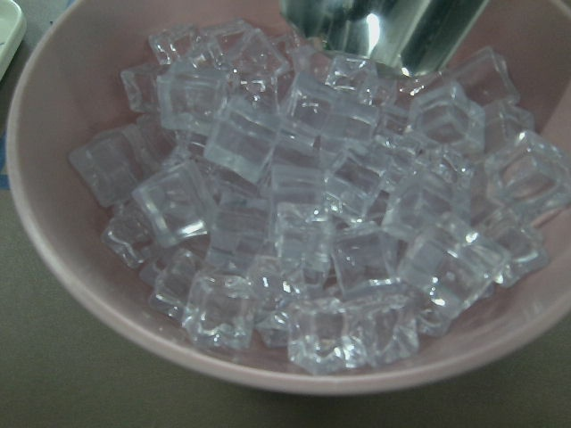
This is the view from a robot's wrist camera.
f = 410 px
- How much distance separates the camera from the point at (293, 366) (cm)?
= 12.3
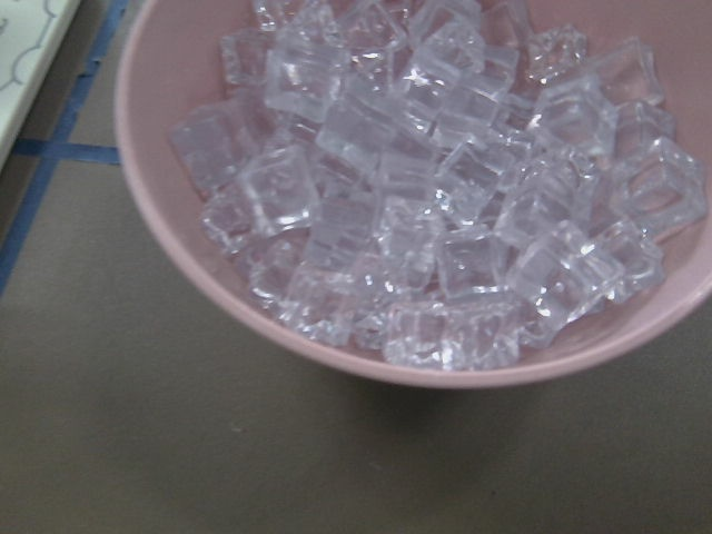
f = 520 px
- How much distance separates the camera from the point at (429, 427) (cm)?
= 21.3
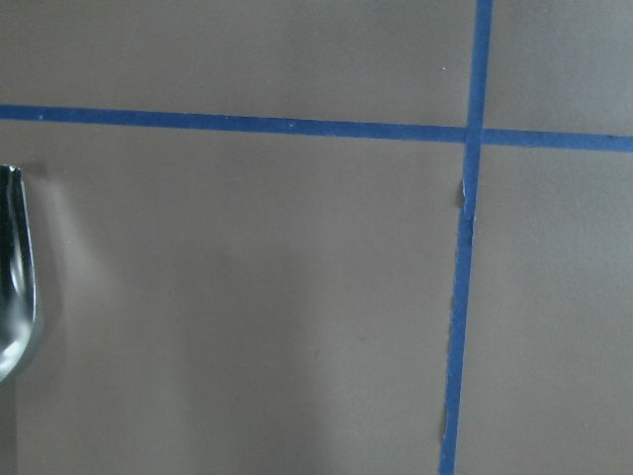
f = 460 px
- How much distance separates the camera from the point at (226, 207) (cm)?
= 30.7
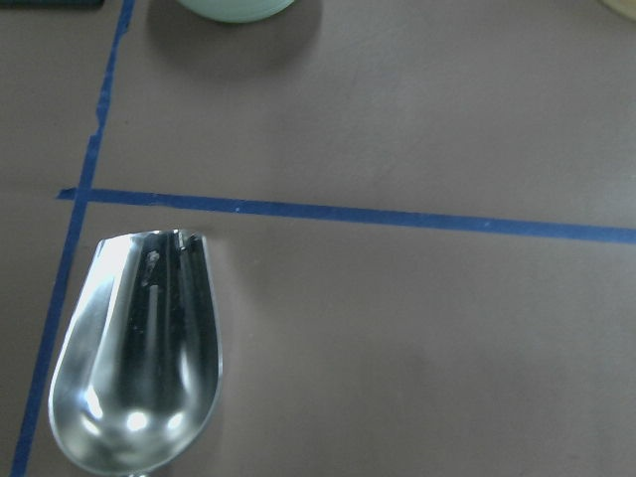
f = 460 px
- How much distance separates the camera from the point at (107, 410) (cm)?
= 28.2
